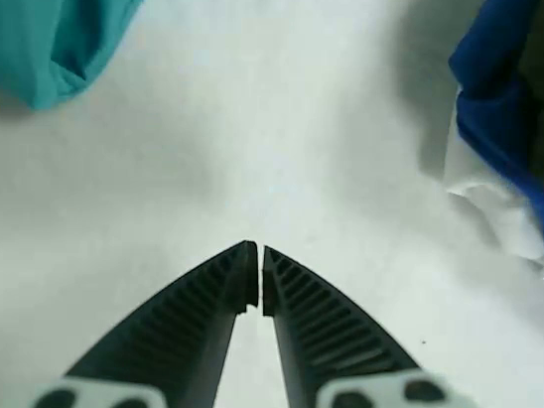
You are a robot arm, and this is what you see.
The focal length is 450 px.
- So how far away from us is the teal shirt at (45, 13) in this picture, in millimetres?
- 118 mm.
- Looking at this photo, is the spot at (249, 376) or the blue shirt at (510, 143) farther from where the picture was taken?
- The spot at (249, 376).
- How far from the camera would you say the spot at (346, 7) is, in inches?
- 6.1 in.
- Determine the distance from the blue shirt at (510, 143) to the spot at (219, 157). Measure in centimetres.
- 8.9 cm.
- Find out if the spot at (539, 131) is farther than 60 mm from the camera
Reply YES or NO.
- YES.
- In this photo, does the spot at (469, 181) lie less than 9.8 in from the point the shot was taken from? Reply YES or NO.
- YES.
